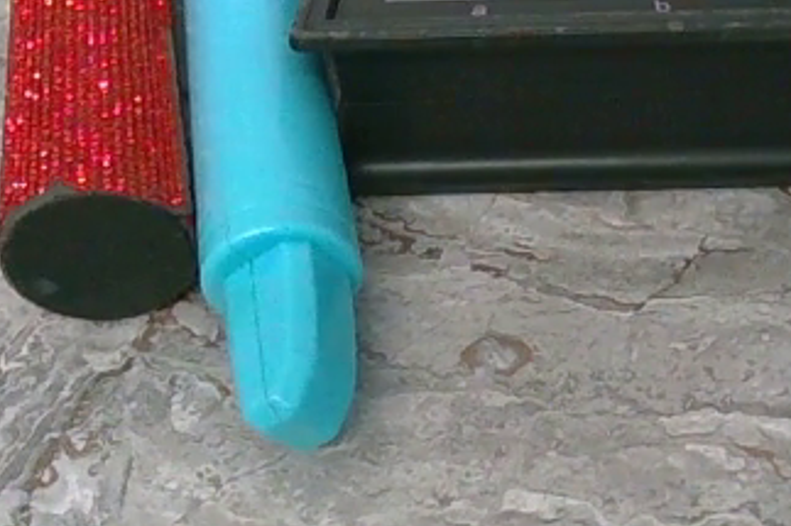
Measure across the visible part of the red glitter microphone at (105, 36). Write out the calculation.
Real size ≈ 3.5 cm
Edges: (11, 38), (172, 36)
Size in pixels = sqrt((172 - 11)^2 + (38 - 36)^2) = 161 px
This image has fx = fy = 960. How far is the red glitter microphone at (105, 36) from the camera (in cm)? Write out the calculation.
Distance from the camera = focal length * real size / size in pixels = 960 * 3.5 / 161 = 20.9 cm
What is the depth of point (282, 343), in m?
0.17
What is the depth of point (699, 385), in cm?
19.4
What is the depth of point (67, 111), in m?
0.20
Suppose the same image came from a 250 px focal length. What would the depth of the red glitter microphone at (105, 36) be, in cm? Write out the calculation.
Distance from the camera = focal length * real size / size in pixels = 250 * 3.5 / 161 = 5.4 cm
